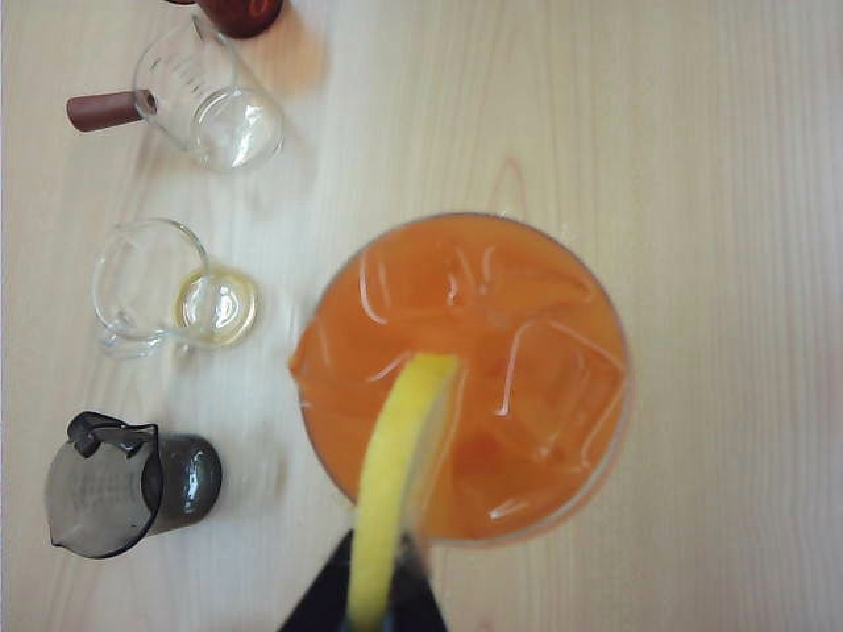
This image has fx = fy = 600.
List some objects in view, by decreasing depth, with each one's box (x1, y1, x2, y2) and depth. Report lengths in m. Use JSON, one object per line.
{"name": "clear glass pitcher", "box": [66, 16, 282, 171], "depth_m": 0.370}
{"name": "clear glass pitcher", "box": [92, 219, 257, 358], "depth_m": 0.356}
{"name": "ice cube", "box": [358, 241, 476, 324], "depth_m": 0.114}
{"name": "ice cube", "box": [478, 246, 595, 317], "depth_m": 0.114}
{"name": "ice cube", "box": [294, 320, 411, 384], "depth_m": 0.113}
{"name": "ice cube", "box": [490, 319, 624, 471], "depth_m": 0.108}
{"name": "glass of orange drink", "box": [290, 213, 630, 542], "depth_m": 0.107}
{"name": "ice cube", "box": [452, 432, 582, 536], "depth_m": 0.106}

